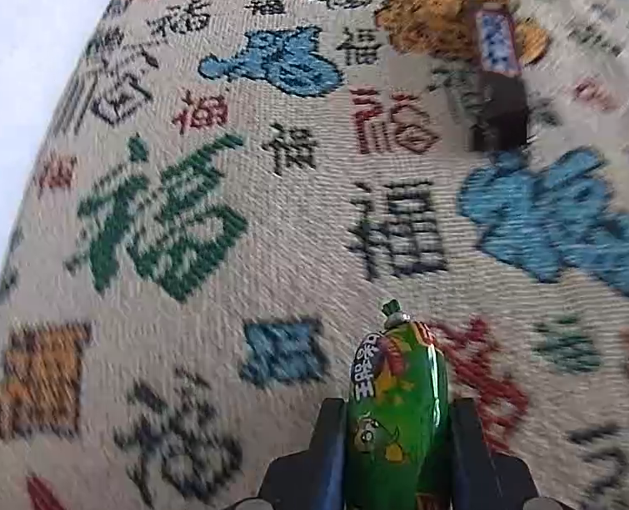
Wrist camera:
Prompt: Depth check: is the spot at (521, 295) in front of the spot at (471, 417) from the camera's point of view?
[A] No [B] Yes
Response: [A] No

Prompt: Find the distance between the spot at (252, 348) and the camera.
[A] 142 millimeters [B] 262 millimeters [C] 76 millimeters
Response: [A] 142 millimeters

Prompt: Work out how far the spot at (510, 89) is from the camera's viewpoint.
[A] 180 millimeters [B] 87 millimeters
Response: [A] 180 millimeters

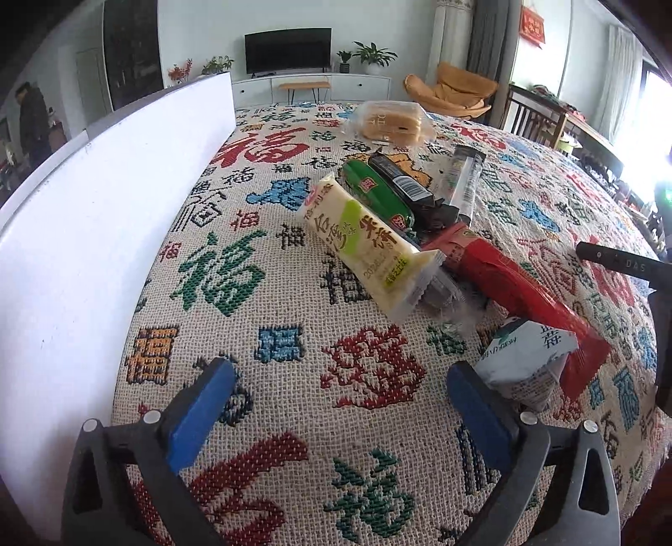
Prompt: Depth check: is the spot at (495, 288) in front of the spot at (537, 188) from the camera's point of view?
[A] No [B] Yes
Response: [B] Yes

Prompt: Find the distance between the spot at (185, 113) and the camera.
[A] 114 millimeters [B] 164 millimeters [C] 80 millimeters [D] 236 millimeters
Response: [B] 164 millimeters

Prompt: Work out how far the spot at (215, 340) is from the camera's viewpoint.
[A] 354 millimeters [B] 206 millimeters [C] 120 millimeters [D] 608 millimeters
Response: [C] 120 millimeters

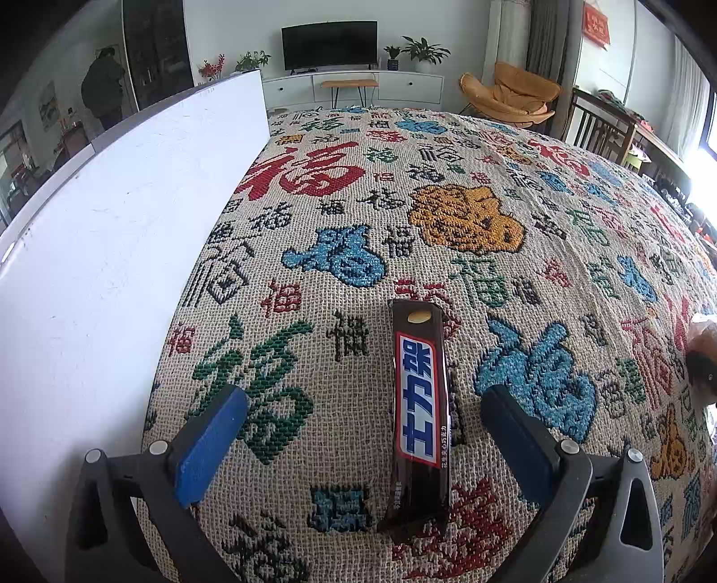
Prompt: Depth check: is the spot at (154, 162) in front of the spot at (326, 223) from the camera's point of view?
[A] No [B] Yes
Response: [B] Yes

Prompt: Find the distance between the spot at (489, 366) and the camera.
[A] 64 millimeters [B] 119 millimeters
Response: [B] 119 millimeters

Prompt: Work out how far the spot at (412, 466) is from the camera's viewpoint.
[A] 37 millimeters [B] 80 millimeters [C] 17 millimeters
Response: [B] 80 millimeters

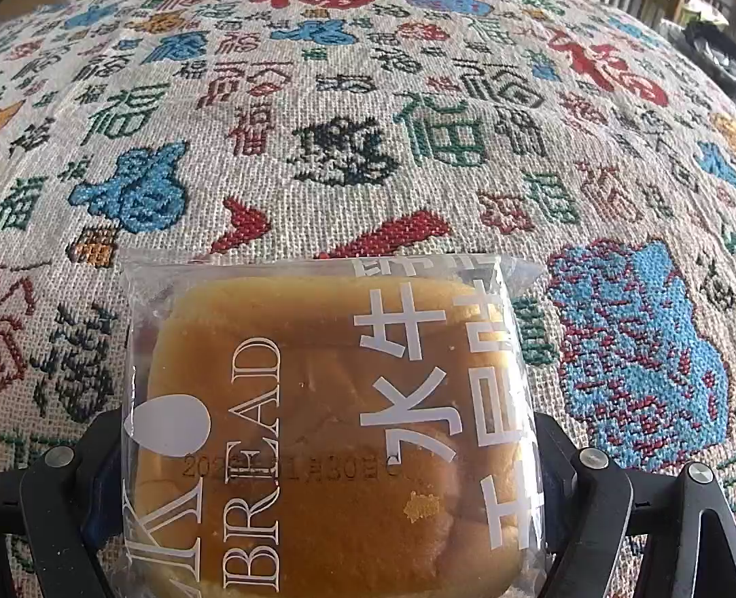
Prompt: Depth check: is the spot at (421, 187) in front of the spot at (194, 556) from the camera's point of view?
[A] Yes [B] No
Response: [B] No

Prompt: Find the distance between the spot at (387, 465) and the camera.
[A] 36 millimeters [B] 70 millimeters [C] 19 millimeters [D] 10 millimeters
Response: [B] 70 millimeters

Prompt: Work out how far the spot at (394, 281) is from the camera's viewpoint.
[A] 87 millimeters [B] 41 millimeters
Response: [A] 87 millimeters

